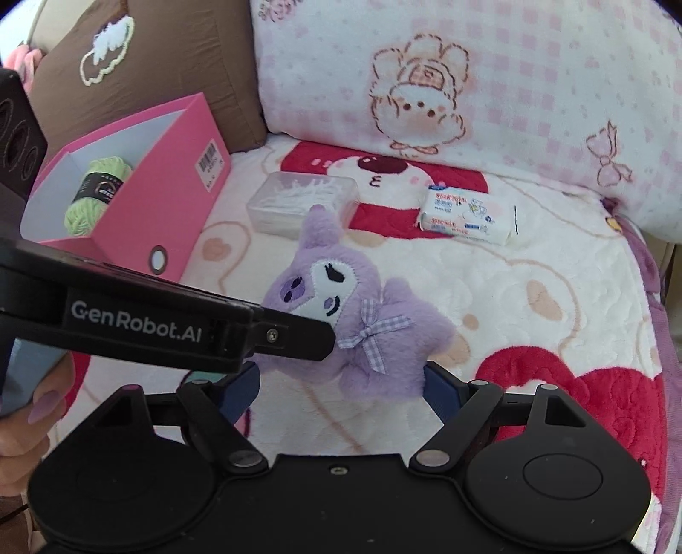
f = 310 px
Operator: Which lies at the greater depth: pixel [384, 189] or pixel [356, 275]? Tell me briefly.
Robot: pixel [384, 189]
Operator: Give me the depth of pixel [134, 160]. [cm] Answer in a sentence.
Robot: Its depth is about 34.6 centimetres.
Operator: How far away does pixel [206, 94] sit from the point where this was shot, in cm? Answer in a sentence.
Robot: That's 30.3 centimetres.
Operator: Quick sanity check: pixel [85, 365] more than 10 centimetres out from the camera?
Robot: yes
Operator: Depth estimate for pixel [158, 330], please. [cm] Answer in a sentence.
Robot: I'd say 6.5 centimetres.
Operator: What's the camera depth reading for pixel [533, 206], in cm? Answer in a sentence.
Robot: The camera is 26.4 centimetres from pixel [533, 206].
